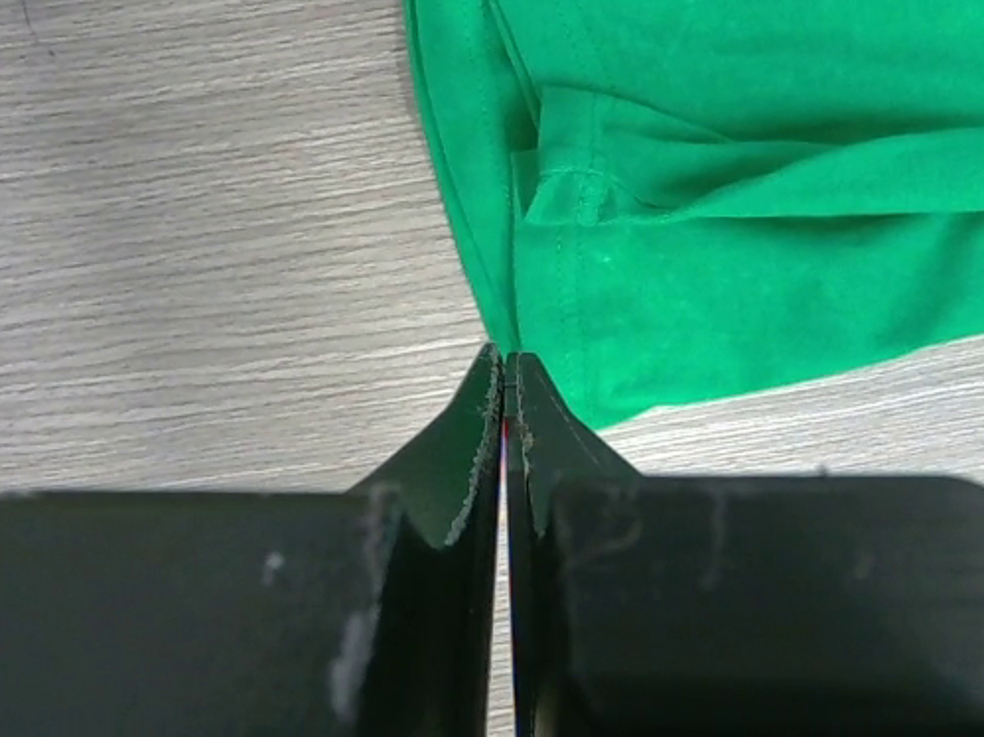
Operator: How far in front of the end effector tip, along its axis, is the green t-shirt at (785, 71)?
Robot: 10.2 cm
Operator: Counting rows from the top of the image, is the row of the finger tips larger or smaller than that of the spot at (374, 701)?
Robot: Smaller
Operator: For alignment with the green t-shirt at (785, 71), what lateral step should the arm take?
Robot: Right by 7.8 cm
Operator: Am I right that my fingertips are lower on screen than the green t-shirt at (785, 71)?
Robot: Yes
